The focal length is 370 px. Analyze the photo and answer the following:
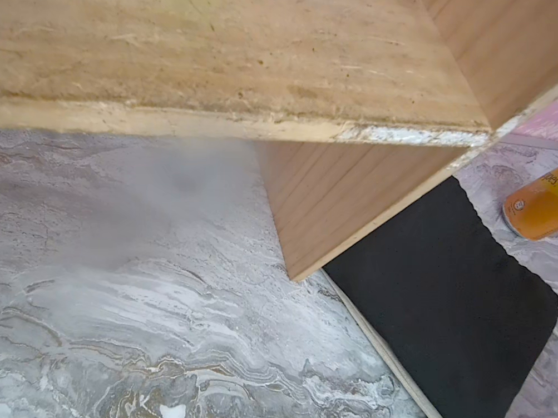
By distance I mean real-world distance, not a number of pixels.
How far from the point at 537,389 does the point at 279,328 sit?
0.308m

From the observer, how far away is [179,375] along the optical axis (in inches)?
11.37

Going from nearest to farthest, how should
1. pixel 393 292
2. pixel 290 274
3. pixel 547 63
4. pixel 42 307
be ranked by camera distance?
pixel 547 63 → pixel 42 307 → pixel 290 274 → pixel 393 292

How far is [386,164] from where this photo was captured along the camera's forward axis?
27.1cm

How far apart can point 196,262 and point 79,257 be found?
0.105 meters

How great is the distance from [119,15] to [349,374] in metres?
0.333

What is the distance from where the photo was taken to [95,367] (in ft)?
0.859

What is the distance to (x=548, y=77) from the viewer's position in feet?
0.643

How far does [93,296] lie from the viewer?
28.5cm

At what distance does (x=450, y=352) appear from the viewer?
396mm

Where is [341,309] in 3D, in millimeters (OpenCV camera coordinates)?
(59, 96, 392)

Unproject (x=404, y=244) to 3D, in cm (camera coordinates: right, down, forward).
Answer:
(13.1, 3.9, 44.6)

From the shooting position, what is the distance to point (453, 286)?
0.449 m

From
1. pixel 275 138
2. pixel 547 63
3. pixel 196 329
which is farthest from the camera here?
pixel 196 329

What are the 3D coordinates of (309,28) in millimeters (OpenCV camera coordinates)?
(12, -79, 192)

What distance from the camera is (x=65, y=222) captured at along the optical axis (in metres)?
0.303

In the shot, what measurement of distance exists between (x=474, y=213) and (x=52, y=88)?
1.686ft

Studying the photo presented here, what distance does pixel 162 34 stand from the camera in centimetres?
14.8

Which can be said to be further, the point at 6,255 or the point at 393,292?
the point at 393,292

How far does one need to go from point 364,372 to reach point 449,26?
274 millimetres

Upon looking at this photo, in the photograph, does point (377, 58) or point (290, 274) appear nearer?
point (377, 58)

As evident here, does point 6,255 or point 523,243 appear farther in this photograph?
point 523,243

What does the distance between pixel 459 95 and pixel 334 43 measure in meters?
0.071
